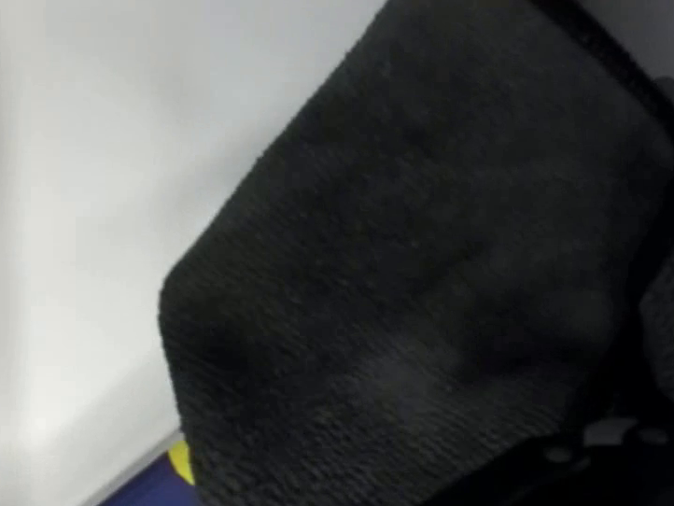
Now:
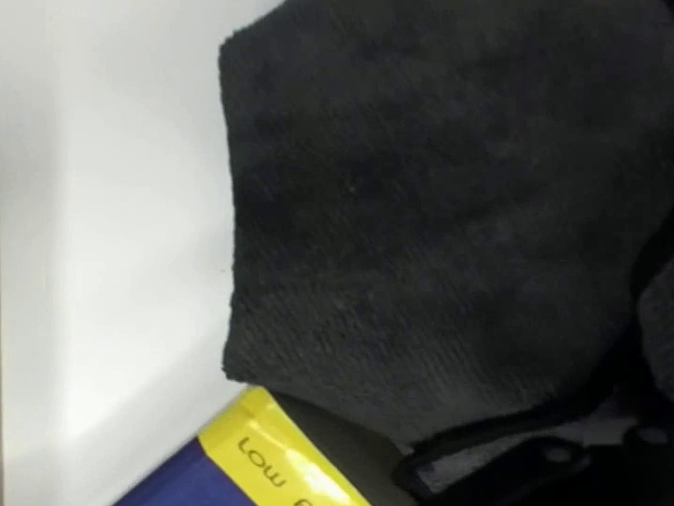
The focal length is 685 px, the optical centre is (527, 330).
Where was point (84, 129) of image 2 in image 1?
[39, 108]
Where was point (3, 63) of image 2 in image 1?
out of view
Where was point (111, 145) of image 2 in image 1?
[70, 127]
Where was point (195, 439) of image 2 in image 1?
[164, 454]
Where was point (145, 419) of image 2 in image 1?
[114, 421]
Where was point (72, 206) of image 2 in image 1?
[28, 193]
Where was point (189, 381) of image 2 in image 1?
[155, 386]
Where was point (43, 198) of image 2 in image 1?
out of view
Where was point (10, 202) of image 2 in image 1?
out of view
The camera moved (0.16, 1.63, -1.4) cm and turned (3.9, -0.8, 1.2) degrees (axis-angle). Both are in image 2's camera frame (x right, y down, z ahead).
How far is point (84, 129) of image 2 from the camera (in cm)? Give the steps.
Match in image 1: (39, 108)
Lens distortion: small
Corrected for the turn = (39, 108) rotated by (-3.9, 0.8, -1.2) degrees = (58, 170)
Parallax in y = 170 - 129 = 41 px
Pixels from centre = 170 - 330 = -160 px
Depth = (focal length · move down - pixels from centre · move ahead) / parallax = (685 · 1.63 - (-160) · (-1.4)) / 41 = (1116.55 - 224) / 41 = 892.55 / 41 = 21.8 cm
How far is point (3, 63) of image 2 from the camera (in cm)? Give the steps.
Match in image 1: out of view, so can't triangulate
Depth by eye ≈ 20.9 cm
